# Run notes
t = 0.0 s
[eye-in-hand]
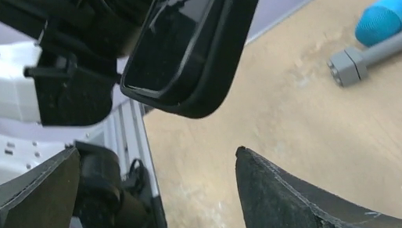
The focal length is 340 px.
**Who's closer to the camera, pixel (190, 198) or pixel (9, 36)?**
Closer: pixel (190, 198)

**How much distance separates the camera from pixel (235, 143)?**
Estimated at 48.4 cm.

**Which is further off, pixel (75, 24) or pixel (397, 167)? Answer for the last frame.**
The more distant is pixel (397, 167).

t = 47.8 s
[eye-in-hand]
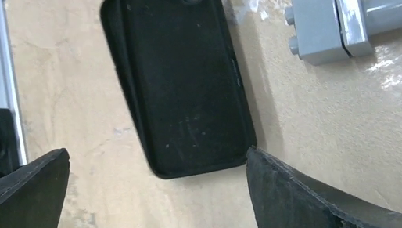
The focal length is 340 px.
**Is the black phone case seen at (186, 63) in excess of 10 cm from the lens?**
Yep

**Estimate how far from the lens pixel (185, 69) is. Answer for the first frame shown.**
It's about 10.3 cm away.

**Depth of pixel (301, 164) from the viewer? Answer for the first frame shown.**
Roughly 41.1 cm from the viewpoint.

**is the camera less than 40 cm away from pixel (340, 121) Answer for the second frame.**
Yep

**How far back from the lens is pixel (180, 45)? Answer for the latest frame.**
Pixel (180, 45) sits about 23.6 cm away.

